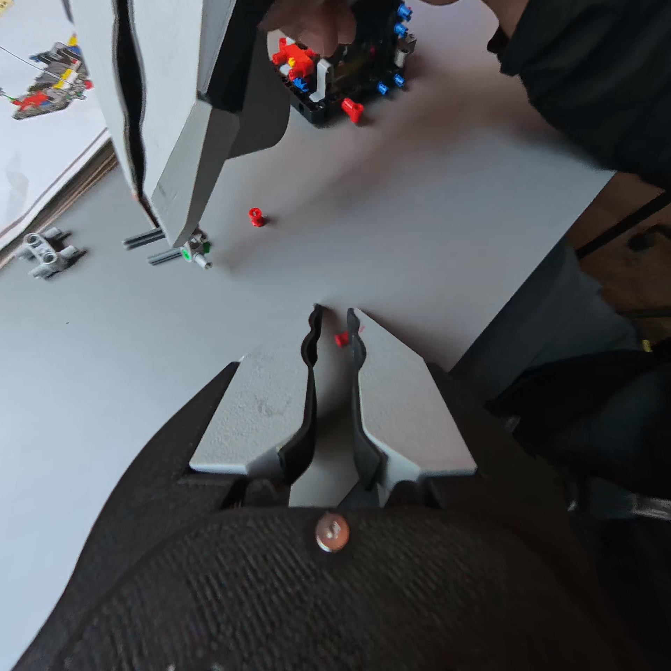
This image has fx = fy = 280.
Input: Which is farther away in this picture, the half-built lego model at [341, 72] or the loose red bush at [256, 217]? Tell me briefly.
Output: Looks like the half-built lego model.
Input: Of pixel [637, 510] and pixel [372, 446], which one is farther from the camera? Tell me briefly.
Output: pixel [637, 510]
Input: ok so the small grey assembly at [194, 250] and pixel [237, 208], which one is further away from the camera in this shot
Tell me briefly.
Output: Pixel [237, 208].
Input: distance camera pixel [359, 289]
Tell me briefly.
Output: 6.3 in or so.
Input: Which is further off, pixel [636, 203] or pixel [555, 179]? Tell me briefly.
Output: pixel [636, 203]
